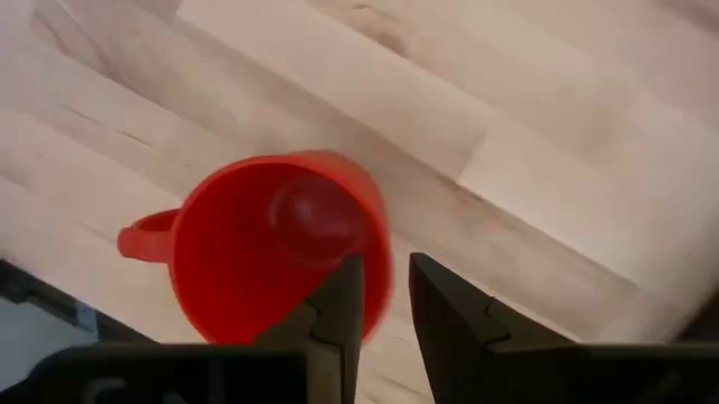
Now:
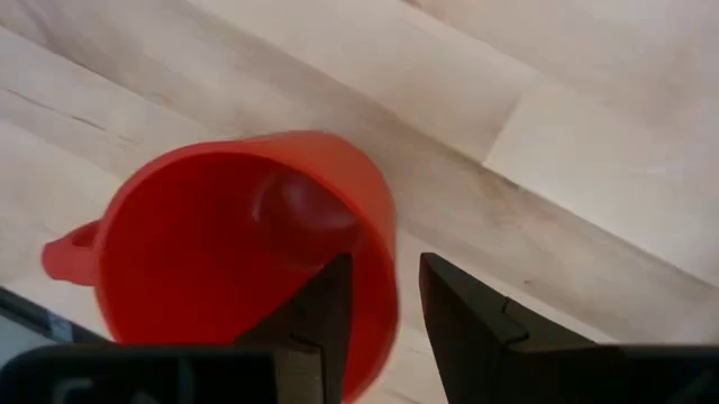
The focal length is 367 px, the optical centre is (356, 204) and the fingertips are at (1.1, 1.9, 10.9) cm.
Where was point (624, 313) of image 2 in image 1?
[570, 307]
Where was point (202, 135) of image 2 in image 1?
[227, 149]
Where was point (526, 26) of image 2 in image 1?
[489, 76]
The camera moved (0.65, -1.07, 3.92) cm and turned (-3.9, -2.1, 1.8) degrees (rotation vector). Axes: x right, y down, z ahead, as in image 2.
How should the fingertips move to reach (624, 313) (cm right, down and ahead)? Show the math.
Same point in image 1: (570, 307)
Lens distortion: small
Without the rotation = (570, 307) rotated by (3.9, 2.1, -1.8) degrees = (588, 276)
Disparity in y = 276 − 313 = -37 px
Pixels from centre = 276 − 204 = 72 px
Depth = (focal length × move down − pixels from centre × move ahead) / disparity = (367 × (-1.07) − 72 × 3.92) / (-37) = (-392.69 − 282.24) / (-37) = -674.93 / (-37) = 18.2 cm
Right of the camera ≈ 13.5 cm
Down from the camera ≈ 5.5 cm
From the fingertips = (right, down, depth) − fingertips = (13.5, 5.5, 18.2) − (1.1, 1.9, 10.9) = (12.4, 3.6, 7.3) cm
Would the fingertips close on that exact spot? no
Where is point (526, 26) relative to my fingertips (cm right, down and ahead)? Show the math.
Same point in image 1: (489, 76)
Lens distortion: small
Without the rotation = (489, 76) rotated by (3.9, 2.1, -1.8) degrees = (504, 41)
Disparity in x = 504 − 526 = -22 px
Pixels from centre = 504 − 356 = 148 px
Depth = (focal length × move right − pixels from centre × move ahead) / disparity = (367 × 0.65 − 148 × 3.92) / (-22) = (238.55 − 580.16) / (-22) = -341.61 / (-22) = 15.5 cm
Right of the camera ≈ 7.3 cm
Down from the camera ≈ -7.7 cm
From the fingertips = (right, down, depth) − fingertips = (7.3, -7.7, 15.5) − (1.1, 1.9, 10.9) = (6.2, -9.6, 4.6) cm
Would the fingertips close on that exact spot? no
